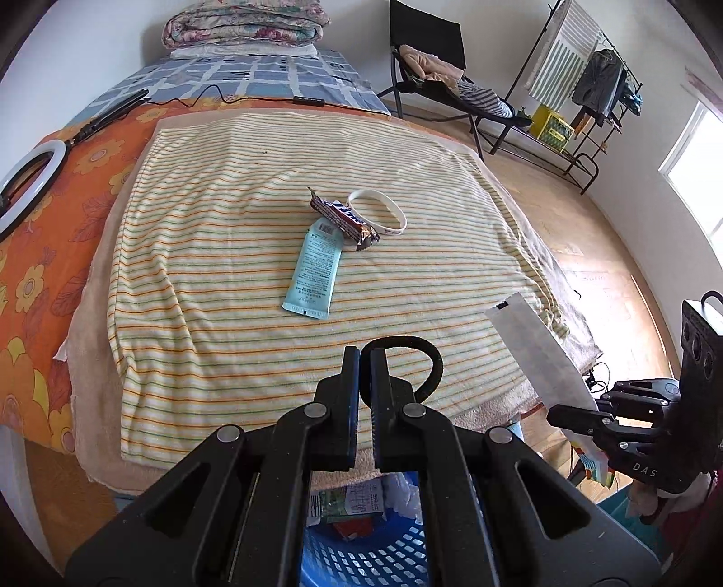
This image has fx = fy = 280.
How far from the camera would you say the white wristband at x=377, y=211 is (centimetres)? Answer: 31.8 cm.
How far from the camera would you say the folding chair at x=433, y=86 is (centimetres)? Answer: 83.6 cm.
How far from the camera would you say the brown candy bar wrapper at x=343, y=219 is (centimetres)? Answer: 25.8 cm.
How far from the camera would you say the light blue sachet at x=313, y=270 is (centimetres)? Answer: 23.5 cm.
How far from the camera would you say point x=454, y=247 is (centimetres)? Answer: 32.6 cm.
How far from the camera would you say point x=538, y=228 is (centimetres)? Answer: 117.6 cm.
